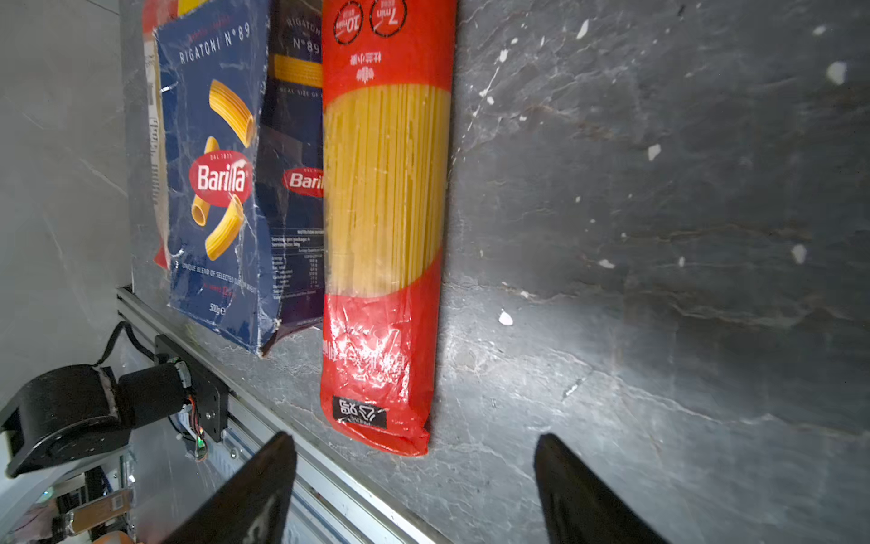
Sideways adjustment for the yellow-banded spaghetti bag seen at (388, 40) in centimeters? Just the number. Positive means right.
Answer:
-1.3
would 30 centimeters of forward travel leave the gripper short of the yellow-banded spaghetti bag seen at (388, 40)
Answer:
nope
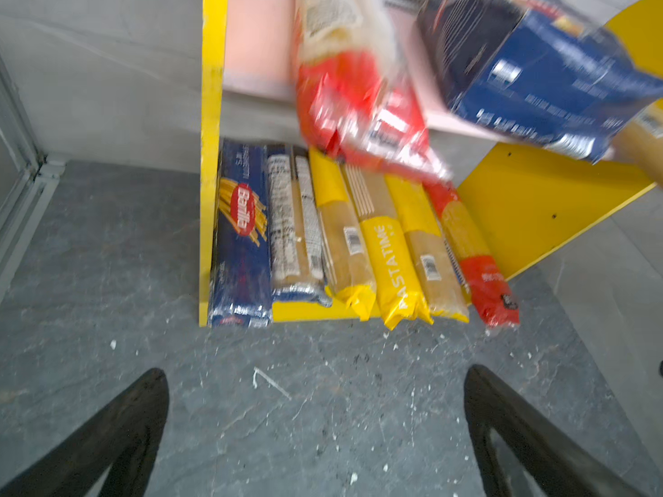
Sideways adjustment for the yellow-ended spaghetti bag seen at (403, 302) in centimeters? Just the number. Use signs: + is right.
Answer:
11.6
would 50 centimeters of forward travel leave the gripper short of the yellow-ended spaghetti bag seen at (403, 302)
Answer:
nope
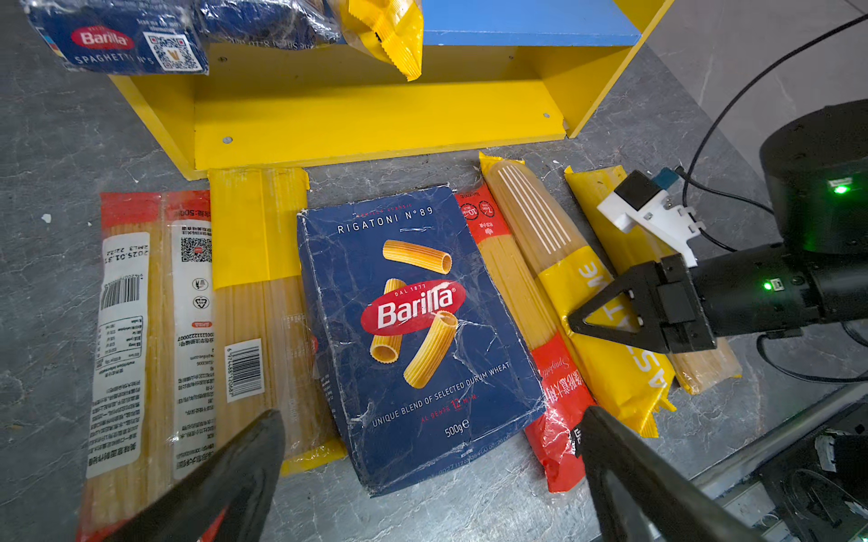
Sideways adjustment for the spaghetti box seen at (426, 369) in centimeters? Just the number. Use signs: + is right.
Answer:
-0.3
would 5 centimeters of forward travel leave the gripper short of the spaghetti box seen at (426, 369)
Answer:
yep
